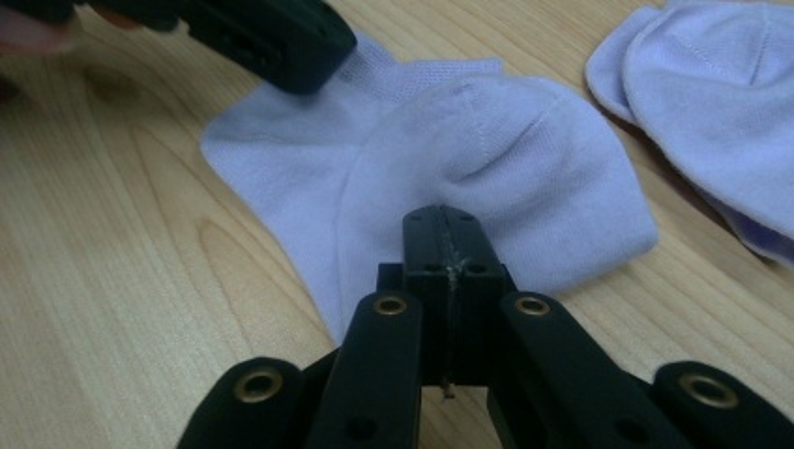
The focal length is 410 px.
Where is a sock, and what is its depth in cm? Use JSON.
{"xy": [418, 135], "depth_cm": 10.5}
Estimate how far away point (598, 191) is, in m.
0.11
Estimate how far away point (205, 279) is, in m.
0.12
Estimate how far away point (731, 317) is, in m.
0.11
